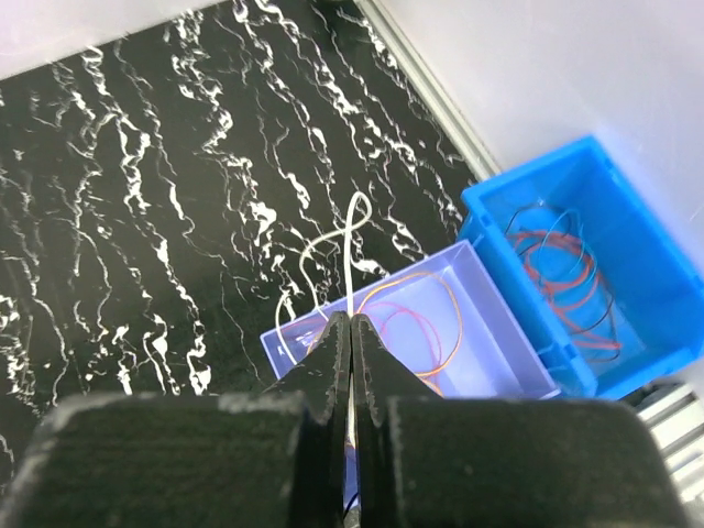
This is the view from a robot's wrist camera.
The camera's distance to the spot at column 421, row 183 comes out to 537 mm.
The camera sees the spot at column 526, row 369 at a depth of 426 mm.
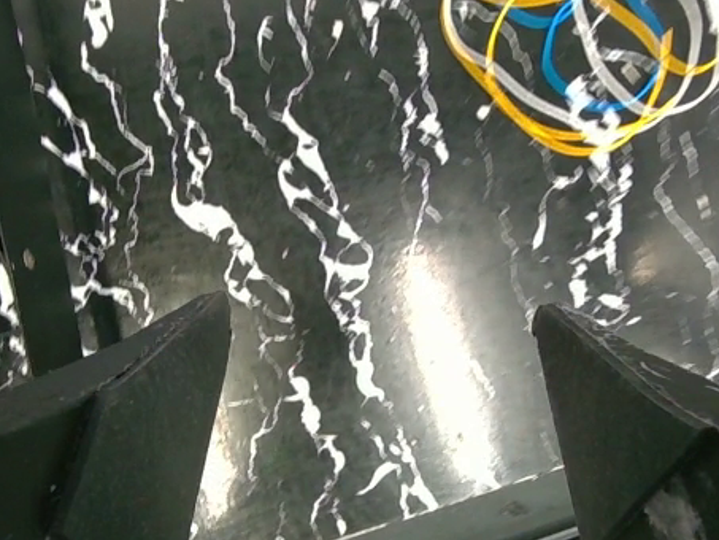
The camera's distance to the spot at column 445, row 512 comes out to 326 mm.
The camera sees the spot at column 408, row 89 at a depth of 327 mm.
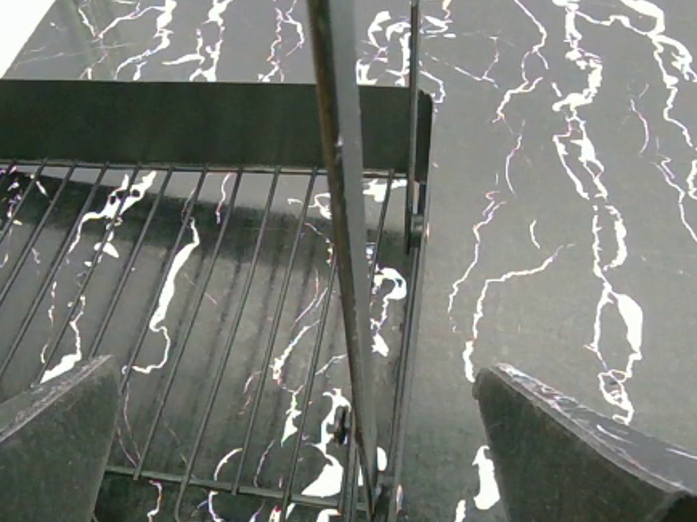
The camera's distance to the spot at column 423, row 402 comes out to 242 mm.
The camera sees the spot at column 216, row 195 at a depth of 308 mm.
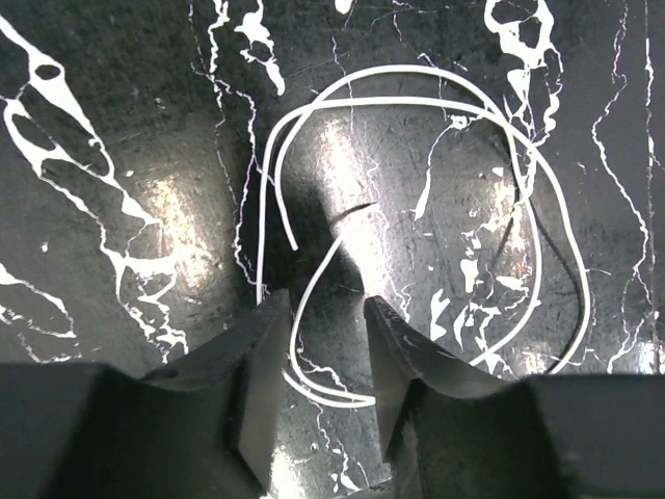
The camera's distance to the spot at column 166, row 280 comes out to 148 mm.
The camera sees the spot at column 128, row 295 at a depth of 147 mm.
